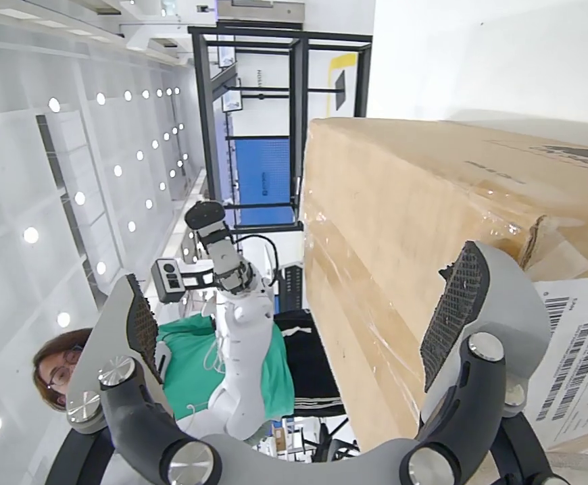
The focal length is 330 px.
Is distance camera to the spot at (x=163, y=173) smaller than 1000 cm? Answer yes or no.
yes
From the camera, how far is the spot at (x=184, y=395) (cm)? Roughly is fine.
87 cm
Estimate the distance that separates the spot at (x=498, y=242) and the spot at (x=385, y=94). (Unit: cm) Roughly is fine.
52 cm
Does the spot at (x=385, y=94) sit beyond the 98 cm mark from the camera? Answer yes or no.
no
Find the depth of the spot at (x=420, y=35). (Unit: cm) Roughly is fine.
41 cm
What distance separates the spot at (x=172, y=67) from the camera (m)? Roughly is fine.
6.10 m
